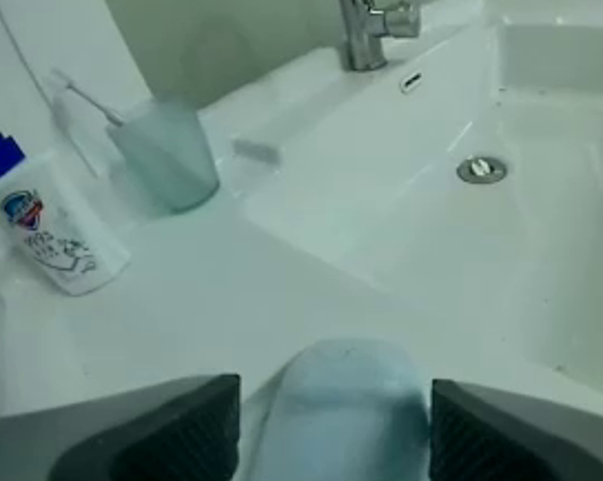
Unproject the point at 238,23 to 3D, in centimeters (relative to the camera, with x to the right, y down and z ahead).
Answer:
(-11.9, -38.2, 52.8)

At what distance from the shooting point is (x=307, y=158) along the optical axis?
0.32m

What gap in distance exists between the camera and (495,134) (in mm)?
439

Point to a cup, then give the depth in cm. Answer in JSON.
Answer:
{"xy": [167, 151], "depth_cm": 26.4}

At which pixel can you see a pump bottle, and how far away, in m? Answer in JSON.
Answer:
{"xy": [47, 218], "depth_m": 0.213}

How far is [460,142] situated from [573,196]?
185 millimetres

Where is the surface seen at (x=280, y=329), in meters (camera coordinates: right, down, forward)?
(-0.011, 0.046, 0.171)

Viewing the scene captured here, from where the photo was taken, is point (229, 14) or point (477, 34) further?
point (229, 14)

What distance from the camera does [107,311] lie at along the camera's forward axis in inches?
9.13

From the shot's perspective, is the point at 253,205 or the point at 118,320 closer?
the point at 118,320

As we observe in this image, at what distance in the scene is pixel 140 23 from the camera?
436 mm

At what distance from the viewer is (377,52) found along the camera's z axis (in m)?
0.39

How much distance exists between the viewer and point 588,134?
364 millimetres

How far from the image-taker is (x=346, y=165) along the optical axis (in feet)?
1.15

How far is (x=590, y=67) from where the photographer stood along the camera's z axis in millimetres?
383

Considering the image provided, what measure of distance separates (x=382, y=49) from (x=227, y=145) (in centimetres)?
26.7

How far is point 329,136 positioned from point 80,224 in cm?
23.8

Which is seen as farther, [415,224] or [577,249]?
[415,224]

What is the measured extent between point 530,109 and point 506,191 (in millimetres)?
220
